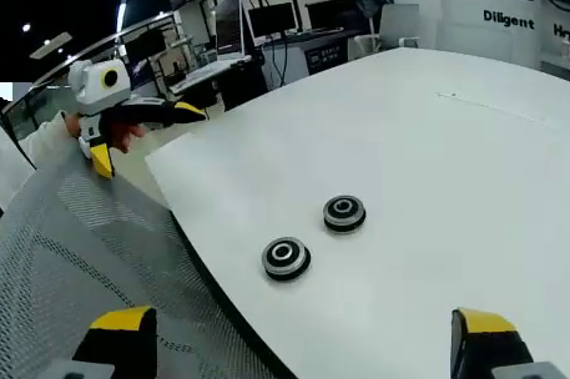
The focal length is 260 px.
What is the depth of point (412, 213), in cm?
25.6
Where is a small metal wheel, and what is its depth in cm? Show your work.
Location: (286, 257)
Opposite edges: (268, 275), (301, 243)
Size in pixels = √((301 - 268)² + (275 - 243)²) = 46 px
True size ≈ 4.2 cm
Distance = focal length × true size / size in pixels = 260 × 4.2 / 46 = 23.7 cm
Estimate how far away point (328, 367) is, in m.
0.160
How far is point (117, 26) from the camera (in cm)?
328.8
